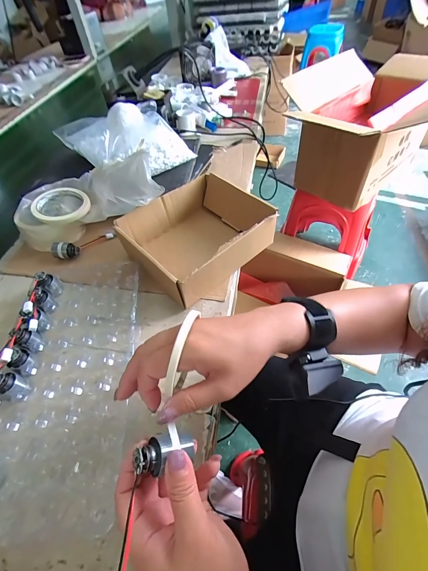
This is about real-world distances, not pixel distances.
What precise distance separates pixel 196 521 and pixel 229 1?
5.183 feet

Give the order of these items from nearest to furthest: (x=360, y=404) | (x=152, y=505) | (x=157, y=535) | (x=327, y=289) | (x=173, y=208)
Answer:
(x=157, y=535) < (x=152, y=505) < (x=360, y=404) < (x=173, y=208) < (x=327, y=289)

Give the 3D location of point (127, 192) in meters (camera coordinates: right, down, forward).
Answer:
(-0.138, -0.148, 0.438)

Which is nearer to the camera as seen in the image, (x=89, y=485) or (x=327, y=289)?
(x=89, y=485)

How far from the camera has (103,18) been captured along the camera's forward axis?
192.4 cm

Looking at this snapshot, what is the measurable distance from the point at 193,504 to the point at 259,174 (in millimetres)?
1926

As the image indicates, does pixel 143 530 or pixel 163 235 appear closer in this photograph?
pixel 143 530

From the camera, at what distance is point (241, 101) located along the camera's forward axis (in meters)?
0.888

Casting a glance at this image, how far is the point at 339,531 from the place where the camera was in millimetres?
281

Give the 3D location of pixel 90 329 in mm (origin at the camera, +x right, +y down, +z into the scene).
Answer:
(-179, 64, 400)

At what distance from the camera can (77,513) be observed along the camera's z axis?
277mm

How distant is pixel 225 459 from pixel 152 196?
2.839 feet

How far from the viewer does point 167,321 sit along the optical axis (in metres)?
0.413

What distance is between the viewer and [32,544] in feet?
0.872

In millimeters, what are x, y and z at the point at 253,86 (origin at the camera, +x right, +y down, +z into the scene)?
(137, -698, 964)

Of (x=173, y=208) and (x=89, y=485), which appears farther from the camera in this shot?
(x=173, y=208)

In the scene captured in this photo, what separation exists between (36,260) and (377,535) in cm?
58.8

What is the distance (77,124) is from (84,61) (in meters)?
1.022

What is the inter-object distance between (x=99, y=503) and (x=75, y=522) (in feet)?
0.084

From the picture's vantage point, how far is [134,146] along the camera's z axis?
566 millimetres

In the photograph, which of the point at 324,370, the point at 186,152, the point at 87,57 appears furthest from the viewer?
the point at 87,57

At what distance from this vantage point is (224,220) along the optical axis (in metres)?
0.530

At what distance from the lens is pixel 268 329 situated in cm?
24.8
